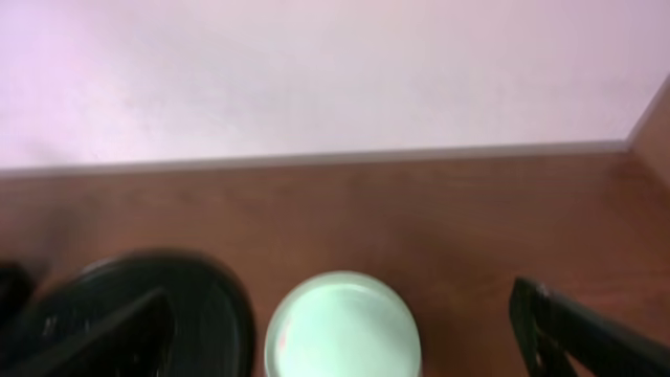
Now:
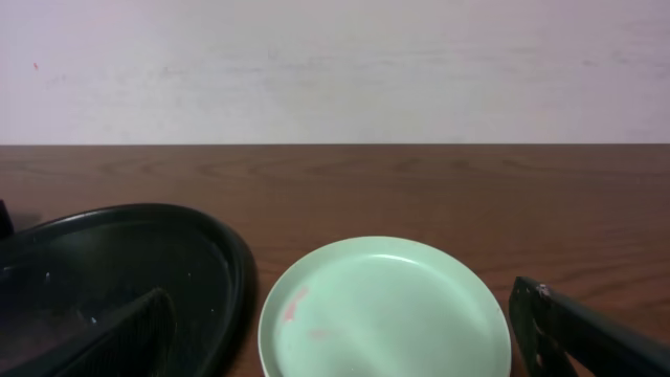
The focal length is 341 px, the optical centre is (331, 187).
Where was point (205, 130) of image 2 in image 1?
[175, 150]
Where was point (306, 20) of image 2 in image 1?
[259, 57]
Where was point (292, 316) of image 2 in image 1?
[285, 344]
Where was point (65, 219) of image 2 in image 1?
[81, 272]
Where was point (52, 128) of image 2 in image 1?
[17, 155]
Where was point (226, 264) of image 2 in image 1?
[228, 302]
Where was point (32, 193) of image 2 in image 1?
[31, 237]
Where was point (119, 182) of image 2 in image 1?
[110, 218]
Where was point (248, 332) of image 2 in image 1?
[256, 357]
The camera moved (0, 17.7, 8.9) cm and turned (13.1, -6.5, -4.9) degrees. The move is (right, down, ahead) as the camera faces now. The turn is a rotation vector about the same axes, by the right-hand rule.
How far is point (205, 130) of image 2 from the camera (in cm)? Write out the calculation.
In image 1: (175, 150)
Lens distortion: small
Corrected for the turn = (175, 150) rotated by (-13.1, 6.5, 4.9) degrees = (220, 217)
Disparity in y = 217 − 130 = 87 px
Pixels from centre = 217 − 187 = 30 px
Depth = (focal length × move down − pixels from centre × move ahead) ÷ disparity = (341 × 17.7 − 30 × 8.9) ÷ 87 = (6035.7 − 267) ÷ 87 = 5768.7 ÷ 87 = 66.3 cm
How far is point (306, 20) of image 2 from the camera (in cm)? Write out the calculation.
In image 1: (259, 57)
Lens distortion: small
Corrected for the turn = (259, 57) rotated by (-13.1, 6.5, 4.9) degrees = (309, 138)
Disparity in y = 138 − 20 = 118 px
Pixels from centre = 138 − 187 = -49 px
Depth = (focal length × move down − pixels from centre × move ahead) ÷ disparity = (341 × 17.7 − (-49) × 8.9) ÷ 118 = (6035.7 − (-436.1)) ÷ 118 = 6471.8 ÷ 118 = 54.8 cm
